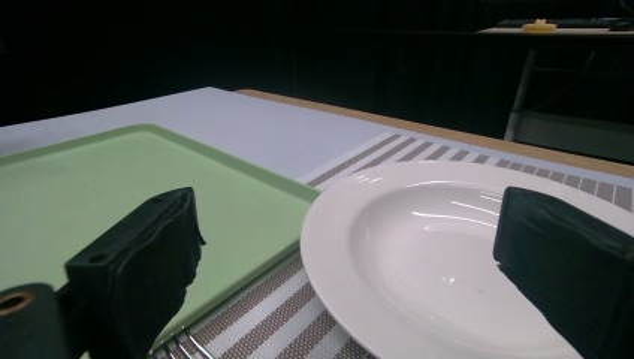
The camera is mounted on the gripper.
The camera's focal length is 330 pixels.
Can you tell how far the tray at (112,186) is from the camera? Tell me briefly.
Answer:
Roughly 32.8 cm from the viewpoint.
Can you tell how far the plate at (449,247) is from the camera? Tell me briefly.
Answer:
Roughly 23.0 cm from the viewpoint.
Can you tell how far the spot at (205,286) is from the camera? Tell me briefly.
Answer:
Roughly 20.5 cm from the viewpoint.
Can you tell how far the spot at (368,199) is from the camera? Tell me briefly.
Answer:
Roughly 24.7 cm from the viewpoint.
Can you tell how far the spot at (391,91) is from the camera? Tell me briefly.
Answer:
Roughly 211.6 cm from the viewpoint.
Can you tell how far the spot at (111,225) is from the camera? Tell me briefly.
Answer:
Roughly 26.8 cm from the viewpoint.
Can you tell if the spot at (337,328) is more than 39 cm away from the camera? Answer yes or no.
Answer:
no
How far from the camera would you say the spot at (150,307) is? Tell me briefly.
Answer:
6.7 cm, roughly.
